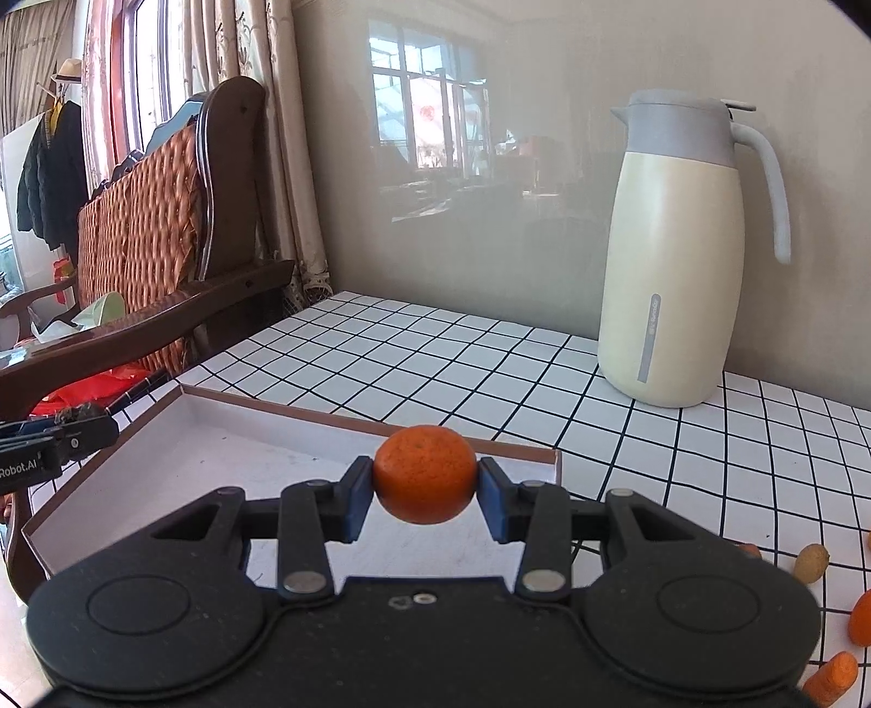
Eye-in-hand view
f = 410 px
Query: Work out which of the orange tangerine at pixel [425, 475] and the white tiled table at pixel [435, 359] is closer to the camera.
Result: the orange tangerine
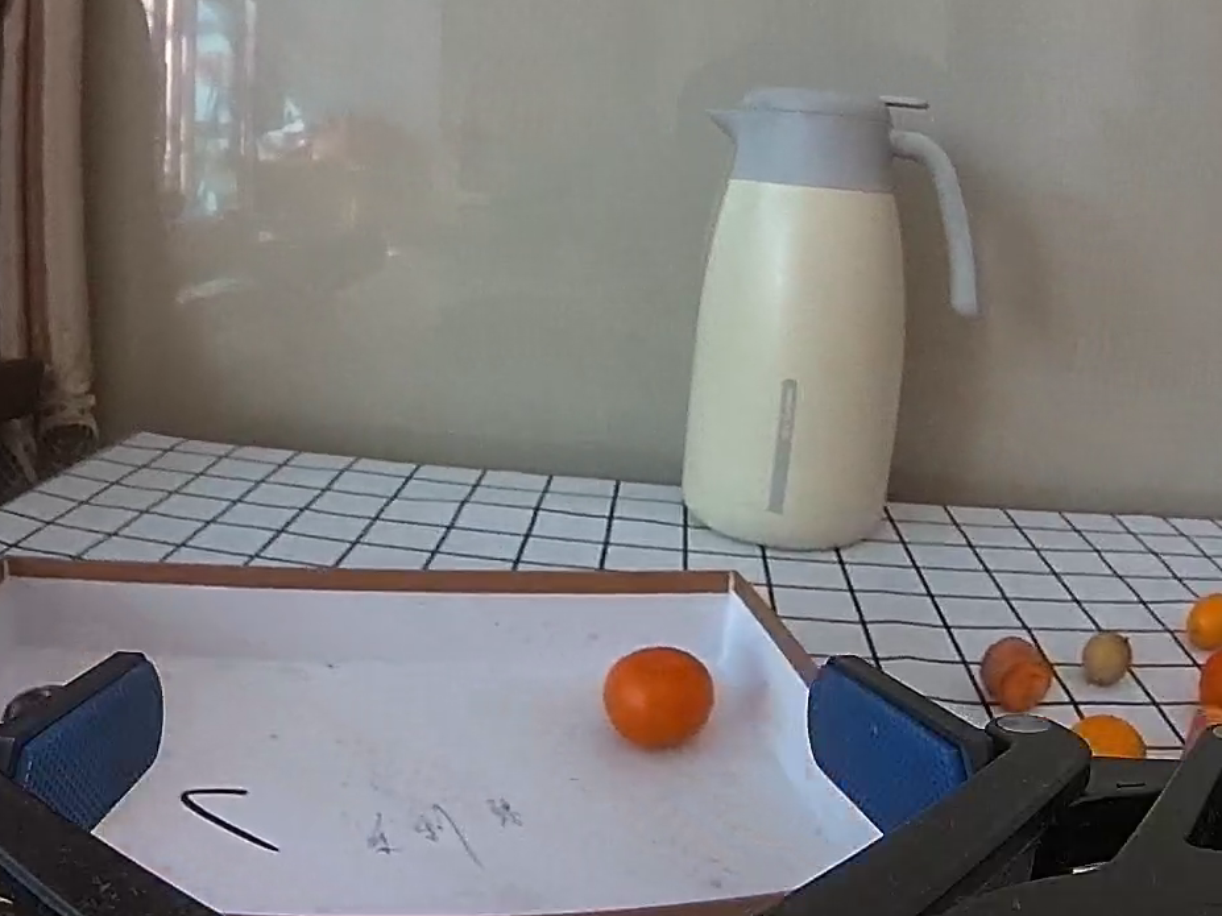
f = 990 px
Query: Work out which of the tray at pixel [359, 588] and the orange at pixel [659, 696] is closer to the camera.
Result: the orange
